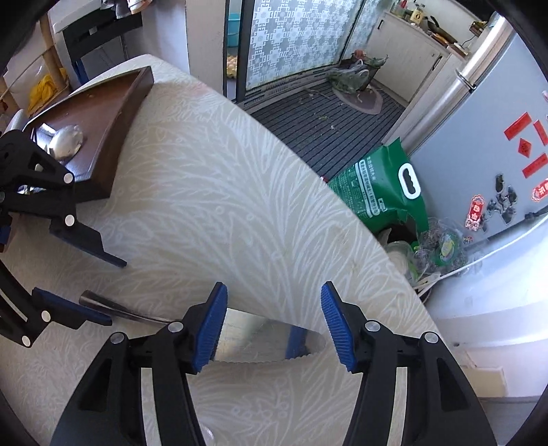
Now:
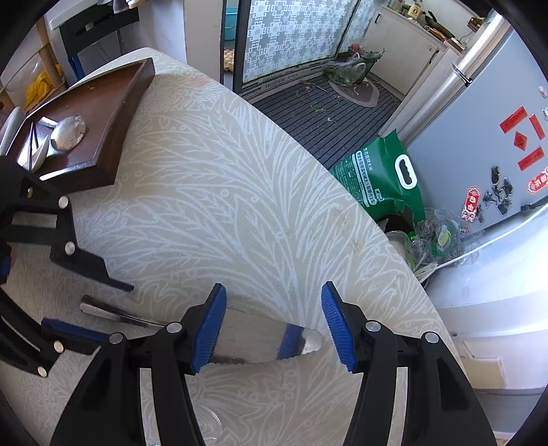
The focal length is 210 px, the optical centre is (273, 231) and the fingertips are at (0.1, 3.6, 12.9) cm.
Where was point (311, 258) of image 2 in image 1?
[308, 279]
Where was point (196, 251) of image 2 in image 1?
[190, 271]
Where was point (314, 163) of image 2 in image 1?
[313, 178]
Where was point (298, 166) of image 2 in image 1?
[297, 181]
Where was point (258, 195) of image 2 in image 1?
[254, 213]
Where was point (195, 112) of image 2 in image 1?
[191, 123]
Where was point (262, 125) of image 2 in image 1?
[260, 137]
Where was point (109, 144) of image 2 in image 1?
[104, 157]
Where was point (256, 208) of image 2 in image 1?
[251, 226]
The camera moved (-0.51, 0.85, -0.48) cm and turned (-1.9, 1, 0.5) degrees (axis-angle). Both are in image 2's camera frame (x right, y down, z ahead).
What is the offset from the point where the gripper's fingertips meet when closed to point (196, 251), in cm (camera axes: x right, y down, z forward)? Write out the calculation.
Same point in image 1: (190, 271)
Lens distortion: too large to triangulate
Depth by eye ≈ 13.1 cm
Right of the camera ≈ -5.0 cm
Down from the camera ≈ 1.3 cm
From the fingertips = (right, down, depth) - fingertips = (-5.0, 1.3, 13.1) - (0.1, 3.6, 12.9) = (-5.1, -2.3, 0.2) cm
If I closed now, would that point be between the fingertips? no
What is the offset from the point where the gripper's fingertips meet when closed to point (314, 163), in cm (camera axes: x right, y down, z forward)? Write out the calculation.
Same point in image 1: (313, 178)
Lens distortion: small
Corrected for the turn = (313, 178) rotated by (1.9, -1, -0.5) degrees = (309, 170)
Disparity in y = 170 - 163 = 7 px, too small to triangulate
Depth by eye ≈ 16.8 cm
Right of the camera ≈ 3.4 cm
Down from the camera ≈ -5.7 cm
From the fingertips = (right, down, depth) - fingertips = (3.4, -5.7, 16.8) - (0.1, 3.6, 12.9) = (3.3, -9.3, 3.9) cm
If I closed now, would that point be between the fingertips? no
